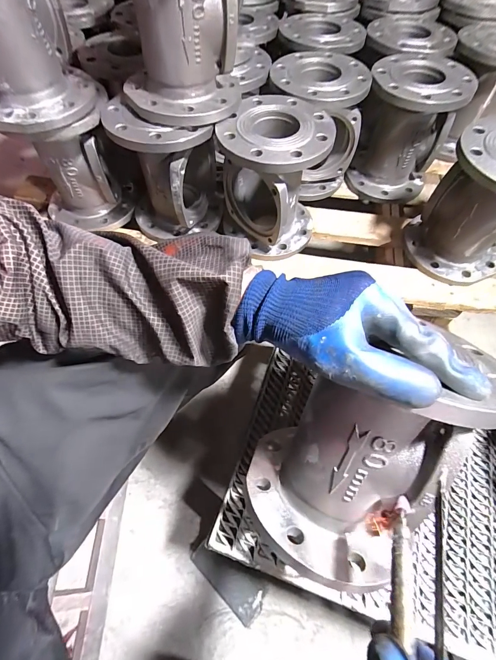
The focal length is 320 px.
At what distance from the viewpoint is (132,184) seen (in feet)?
2.493

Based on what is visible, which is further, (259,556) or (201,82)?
(201,82)

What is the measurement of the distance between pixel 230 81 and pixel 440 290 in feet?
1.782

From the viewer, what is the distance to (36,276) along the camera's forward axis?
9.19 inches

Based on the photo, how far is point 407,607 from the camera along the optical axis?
0.221 metres

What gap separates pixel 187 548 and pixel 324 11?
1.162m

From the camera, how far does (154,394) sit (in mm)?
332

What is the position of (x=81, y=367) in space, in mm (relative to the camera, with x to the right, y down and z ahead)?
(-149, 33, 285)

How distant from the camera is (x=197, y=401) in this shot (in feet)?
2.316

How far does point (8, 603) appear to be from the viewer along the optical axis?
0.269 m

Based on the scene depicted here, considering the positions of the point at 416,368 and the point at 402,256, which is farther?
the point at 402,256

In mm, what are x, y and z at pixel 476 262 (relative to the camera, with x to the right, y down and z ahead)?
(451, -134, 630)

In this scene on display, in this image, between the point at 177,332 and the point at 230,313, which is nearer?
the point at 230,313

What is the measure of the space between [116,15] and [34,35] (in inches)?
15.87

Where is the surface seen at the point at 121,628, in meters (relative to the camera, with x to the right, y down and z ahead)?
(-0.206, 0.486, 0.519)

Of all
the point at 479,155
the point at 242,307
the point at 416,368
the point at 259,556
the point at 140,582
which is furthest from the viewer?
the point at 140,582

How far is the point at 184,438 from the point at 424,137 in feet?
2.599

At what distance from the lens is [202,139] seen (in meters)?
0.524

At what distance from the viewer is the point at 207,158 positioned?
657mm

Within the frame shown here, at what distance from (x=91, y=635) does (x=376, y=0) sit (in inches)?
53.61

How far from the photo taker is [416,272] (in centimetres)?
63.9

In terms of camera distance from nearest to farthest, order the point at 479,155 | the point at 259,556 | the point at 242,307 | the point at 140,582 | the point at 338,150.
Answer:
the point at 242,307 < the point at 259,556 < the point at 479,155 < the point at 140,582 < the point at 338,150

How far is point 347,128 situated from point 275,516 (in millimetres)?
709
